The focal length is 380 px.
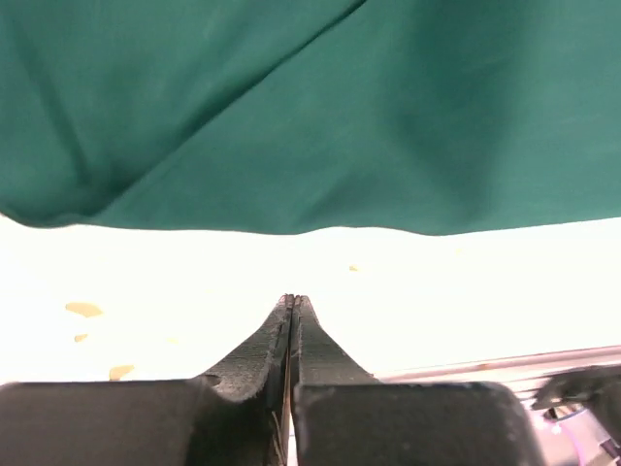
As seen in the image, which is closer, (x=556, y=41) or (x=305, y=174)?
(x=556, y=41)

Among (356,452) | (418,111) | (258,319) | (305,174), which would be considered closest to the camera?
(356,452)

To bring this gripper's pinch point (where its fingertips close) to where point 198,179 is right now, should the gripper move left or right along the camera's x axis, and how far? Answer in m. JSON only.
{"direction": "left", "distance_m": 0.046}

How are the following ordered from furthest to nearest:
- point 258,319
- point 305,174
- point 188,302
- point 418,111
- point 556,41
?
point 258,319 > point 188,302 > point 305,174 > point 418,111 > point 556,41

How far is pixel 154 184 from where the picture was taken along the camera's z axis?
0.169m

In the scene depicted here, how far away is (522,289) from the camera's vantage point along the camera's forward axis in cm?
30.2

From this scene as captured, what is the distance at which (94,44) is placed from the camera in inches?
5.15

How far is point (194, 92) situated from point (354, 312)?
18.0 centimetres

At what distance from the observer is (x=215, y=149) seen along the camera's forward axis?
165 mm

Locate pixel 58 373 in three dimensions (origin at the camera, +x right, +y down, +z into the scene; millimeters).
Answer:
(-166, 88, 240)

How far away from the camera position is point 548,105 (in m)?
0.144

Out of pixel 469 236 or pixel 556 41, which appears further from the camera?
pixel 469 236

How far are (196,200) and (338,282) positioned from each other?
0.349 feet

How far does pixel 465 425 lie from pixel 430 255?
226mm

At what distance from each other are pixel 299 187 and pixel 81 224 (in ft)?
0.323

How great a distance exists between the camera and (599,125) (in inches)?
5.96

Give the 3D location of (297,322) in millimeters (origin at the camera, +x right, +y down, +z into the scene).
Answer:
(-6, 25, 111)

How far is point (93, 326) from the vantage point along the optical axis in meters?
0.220

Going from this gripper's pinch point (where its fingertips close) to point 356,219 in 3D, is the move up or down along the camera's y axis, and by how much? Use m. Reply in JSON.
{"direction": "up", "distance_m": 0.032}

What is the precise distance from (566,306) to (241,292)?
29.3 cm

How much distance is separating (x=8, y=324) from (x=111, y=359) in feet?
0.201

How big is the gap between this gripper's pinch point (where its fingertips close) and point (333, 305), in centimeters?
11.4

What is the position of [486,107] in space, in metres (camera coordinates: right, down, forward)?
(0.067, -0.050, 0.147)

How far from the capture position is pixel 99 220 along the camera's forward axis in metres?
0.165

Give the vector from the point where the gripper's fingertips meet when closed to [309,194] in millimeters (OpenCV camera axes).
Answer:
(4, -45, 38)

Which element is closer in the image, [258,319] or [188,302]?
[188,302]

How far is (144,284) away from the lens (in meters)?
0.208
